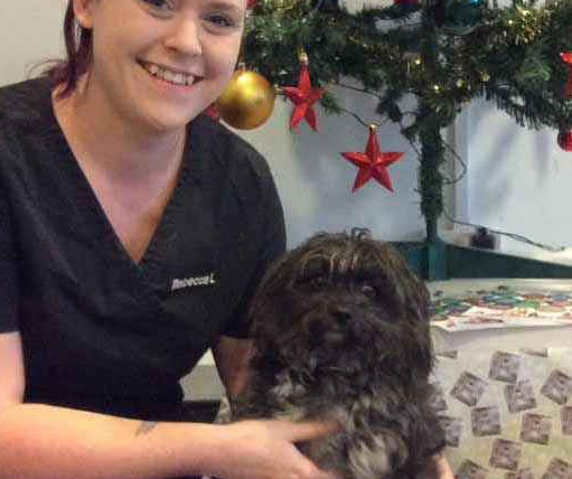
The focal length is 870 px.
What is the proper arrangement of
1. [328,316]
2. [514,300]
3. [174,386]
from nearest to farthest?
[328,316] < [174,386] < [514,300]

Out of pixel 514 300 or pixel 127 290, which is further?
pixel 514 300

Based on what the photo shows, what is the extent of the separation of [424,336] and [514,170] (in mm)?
1199

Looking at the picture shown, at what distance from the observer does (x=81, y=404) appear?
4.15ft

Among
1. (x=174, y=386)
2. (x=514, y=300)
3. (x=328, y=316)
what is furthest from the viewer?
(x=514, y=300)

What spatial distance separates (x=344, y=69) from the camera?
5.55 feet

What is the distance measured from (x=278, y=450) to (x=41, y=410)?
0.95 ft

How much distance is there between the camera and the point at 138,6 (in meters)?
1.11

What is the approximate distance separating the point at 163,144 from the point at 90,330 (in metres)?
0.28

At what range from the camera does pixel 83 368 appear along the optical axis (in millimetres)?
1223

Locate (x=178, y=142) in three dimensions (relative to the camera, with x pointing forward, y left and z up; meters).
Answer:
(1.30, 0.16, 0.14)

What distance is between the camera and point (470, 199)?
90.7 inches

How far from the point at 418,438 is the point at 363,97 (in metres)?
1.23

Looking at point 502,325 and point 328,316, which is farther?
point 502,325

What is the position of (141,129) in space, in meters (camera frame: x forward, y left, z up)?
(1.20, 0.20, 0.15)

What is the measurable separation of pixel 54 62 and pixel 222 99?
0.28m

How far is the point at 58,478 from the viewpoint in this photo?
1056 mm

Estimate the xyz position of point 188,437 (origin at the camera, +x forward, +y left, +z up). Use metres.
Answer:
(1.05, 0.12, -0.24)

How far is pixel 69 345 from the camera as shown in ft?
3.92

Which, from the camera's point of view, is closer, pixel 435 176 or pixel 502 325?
pixel 502 325

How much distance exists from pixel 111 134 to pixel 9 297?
0.26 metres

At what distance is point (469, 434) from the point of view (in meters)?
1.61

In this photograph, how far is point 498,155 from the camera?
2275 mm
